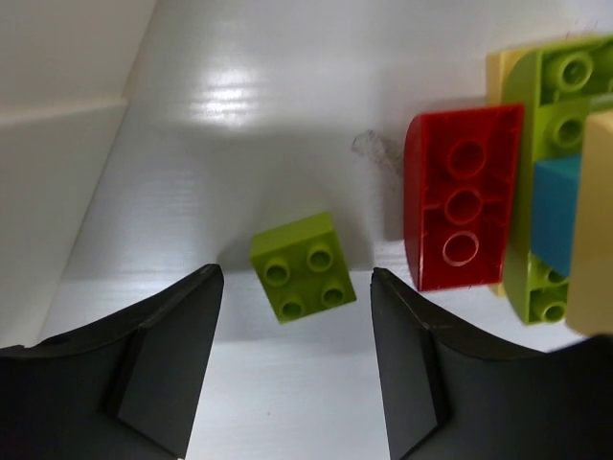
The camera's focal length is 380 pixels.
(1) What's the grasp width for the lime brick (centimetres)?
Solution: I'd put it at 3.1 cm.
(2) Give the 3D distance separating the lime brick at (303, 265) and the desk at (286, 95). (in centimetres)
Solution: That's roughly 6.0 cm.
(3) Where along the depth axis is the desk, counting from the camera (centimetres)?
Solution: Depth: 13.0 cm.
